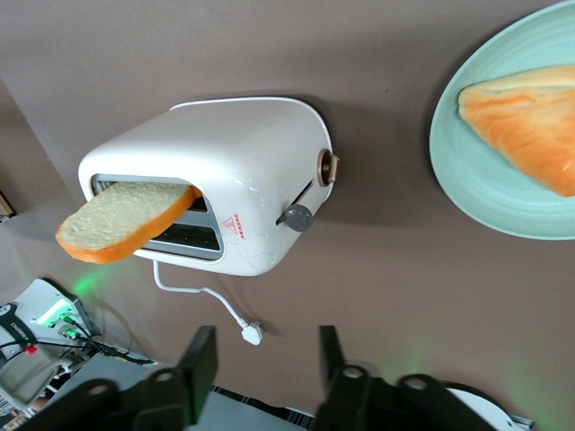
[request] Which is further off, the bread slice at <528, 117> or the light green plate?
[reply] the light green plate
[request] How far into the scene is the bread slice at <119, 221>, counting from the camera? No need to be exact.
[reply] 29 cm
